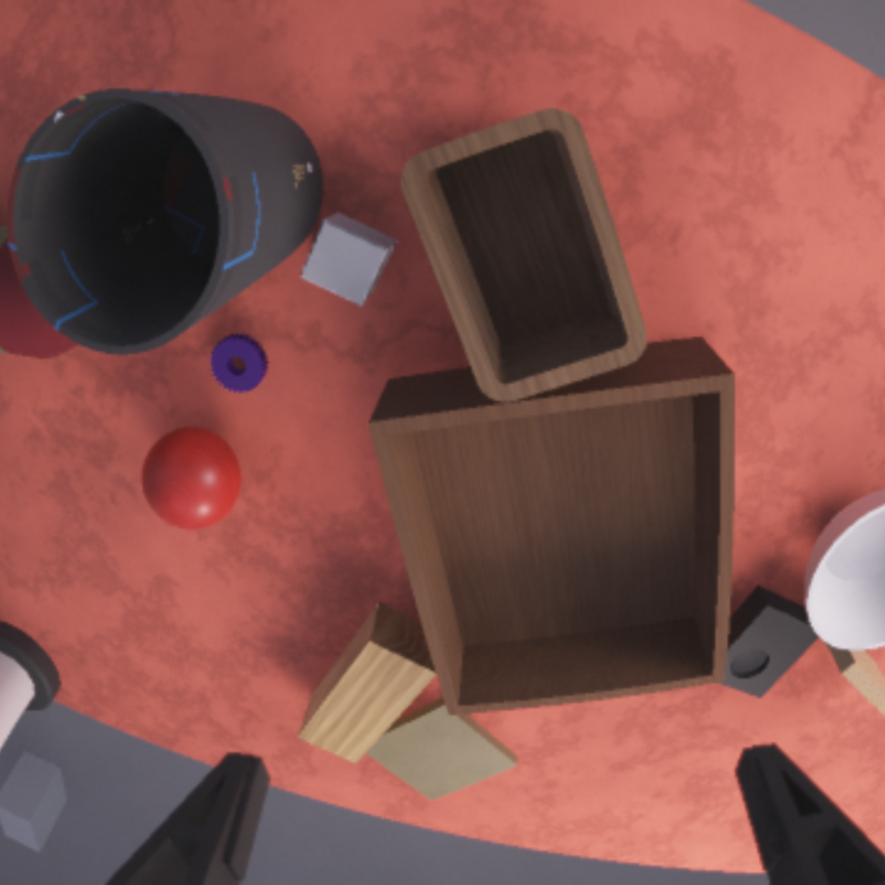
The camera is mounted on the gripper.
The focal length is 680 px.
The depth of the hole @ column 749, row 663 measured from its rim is 0.005 m.
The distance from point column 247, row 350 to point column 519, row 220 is 0.155 m.
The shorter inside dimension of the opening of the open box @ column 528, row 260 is 0.057 m.
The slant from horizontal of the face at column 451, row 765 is 0 degrees.
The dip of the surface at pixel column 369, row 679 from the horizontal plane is 0 degrees.
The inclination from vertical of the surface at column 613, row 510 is 90 degrees.
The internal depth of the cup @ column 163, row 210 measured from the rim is 0.120 m.
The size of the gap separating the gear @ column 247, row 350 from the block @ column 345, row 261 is 0.053 m.
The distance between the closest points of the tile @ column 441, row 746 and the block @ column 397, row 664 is 0.009 m.
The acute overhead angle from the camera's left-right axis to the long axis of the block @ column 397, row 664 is 59 degrees.
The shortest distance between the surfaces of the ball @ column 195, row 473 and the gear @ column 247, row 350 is 0.024 m.
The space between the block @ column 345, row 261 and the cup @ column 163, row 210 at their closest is 0.007 m.
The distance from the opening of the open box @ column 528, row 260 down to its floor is 0.059 m.
